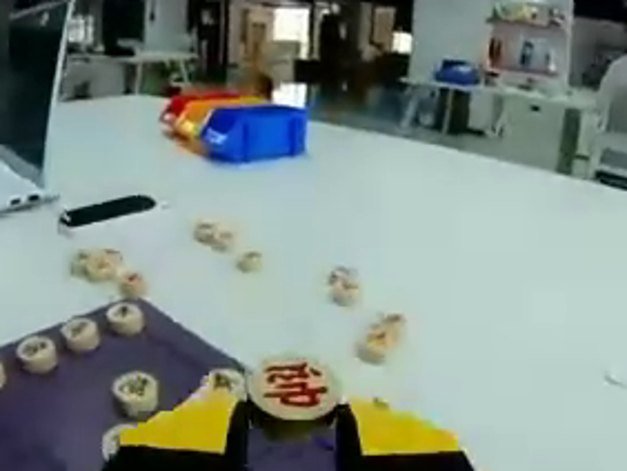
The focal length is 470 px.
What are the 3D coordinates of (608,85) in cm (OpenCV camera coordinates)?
(156.8, -73.9, 202.3)

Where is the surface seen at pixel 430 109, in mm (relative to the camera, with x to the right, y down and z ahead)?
(1059, -1110, 4012)

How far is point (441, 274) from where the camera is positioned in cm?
43.4

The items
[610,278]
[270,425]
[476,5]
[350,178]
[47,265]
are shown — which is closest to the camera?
[270,425]

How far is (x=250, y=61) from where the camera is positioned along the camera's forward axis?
523.0 cm

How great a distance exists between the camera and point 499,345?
1.085ft

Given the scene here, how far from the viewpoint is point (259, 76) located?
5279mm

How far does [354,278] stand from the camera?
404 mm

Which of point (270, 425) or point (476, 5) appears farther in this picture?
point (476, 5)

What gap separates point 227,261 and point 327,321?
130 mm

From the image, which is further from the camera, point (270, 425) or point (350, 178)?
point (350, 178)

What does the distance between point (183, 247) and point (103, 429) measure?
9.75 inches

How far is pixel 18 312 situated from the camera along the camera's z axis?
0.319m

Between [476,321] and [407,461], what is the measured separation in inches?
11.70

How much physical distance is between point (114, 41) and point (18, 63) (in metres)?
5.140

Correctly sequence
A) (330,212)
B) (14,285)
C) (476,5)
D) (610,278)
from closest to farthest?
1. (14,285)
2. (610,278)
3. (330,212)
4. (476,5)

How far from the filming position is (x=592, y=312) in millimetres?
369

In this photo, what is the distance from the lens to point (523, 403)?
0.271 m

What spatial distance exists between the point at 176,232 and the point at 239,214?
0.089 metres

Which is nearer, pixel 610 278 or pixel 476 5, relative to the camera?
pixel 610 278

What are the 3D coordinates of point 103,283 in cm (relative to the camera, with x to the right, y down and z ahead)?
(-18.0, 4.5, 37.6)

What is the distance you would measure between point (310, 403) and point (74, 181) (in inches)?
25.04

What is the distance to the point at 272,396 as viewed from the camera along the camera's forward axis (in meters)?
0.114
